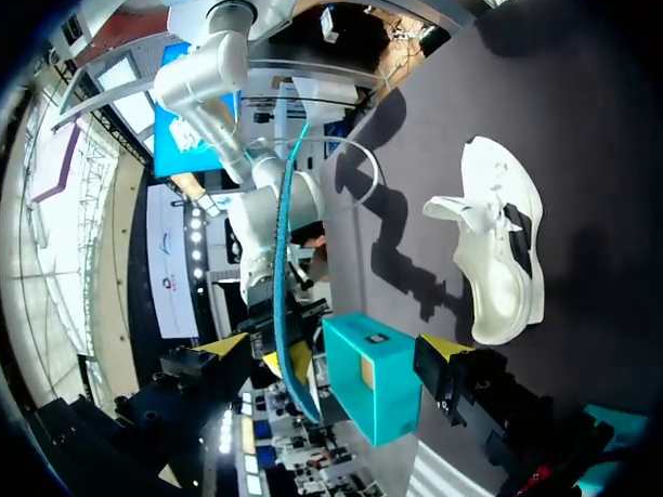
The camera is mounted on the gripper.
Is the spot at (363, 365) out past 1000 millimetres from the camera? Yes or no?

No

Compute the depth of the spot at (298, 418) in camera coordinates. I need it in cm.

Somewhere near 476.8 centimetres.

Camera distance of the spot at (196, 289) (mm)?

5573 millimetres or so.

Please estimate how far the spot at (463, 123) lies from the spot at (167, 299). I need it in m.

It comes to 6.772 metres.

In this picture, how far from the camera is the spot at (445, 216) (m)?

The spot at (445, 216) sits about 0.246 metres away.

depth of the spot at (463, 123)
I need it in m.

Roughly 0.318 metres.

